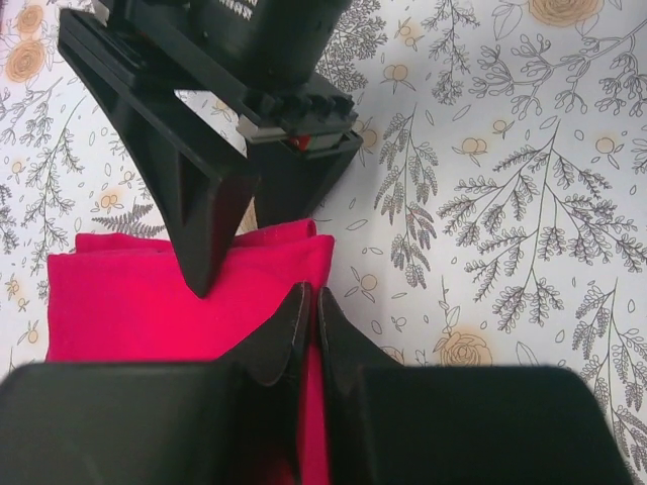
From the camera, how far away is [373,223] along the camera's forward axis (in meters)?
0.234

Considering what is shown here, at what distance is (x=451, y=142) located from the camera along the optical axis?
0.233m

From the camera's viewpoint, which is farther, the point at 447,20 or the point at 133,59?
the point at 447,20

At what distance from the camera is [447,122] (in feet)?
0.775

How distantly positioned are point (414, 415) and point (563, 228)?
8.65 inches

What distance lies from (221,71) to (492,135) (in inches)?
6.42

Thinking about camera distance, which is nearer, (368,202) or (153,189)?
(153,189)

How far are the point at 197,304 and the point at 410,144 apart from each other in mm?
153

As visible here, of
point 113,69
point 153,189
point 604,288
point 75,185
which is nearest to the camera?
point 113,69

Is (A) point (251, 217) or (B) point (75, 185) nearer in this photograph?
(A) point (251, 217)

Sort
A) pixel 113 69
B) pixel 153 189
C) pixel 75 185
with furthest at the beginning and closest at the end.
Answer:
pixel 75 185
pixel 153 189
pixel 113 69

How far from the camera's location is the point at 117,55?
0.144m

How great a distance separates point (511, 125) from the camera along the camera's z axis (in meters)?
0.228

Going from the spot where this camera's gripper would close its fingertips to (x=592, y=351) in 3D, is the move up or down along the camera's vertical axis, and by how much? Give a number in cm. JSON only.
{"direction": "down", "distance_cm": 3.4}

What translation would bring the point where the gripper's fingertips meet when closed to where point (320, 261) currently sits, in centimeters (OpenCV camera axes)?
(0.3, -1.2, 0.5)

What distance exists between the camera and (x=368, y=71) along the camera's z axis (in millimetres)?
255

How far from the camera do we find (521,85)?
23.1 centimetres

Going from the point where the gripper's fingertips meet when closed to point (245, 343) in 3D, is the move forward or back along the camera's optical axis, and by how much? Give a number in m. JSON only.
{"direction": "back", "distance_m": 0.059}

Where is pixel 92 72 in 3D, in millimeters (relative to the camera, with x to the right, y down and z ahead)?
(-90, -70, 158)

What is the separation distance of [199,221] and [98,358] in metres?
0.132

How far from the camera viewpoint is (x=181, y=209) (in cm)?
16.7

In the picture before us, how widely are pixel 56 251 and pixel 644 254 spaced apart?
36.4cm

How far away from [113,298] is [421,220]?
0.184 m

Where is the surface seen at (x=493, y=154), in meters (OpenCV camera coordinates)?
(0.102, -0.053, 0.226)

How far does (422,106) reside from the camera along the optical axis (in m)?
0.242

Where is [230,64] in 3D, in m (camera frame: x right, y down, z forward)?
(-0.030, -0.065, 0.141)

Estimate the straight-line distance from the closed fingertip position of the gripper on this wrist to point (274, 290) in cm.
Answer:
2.9
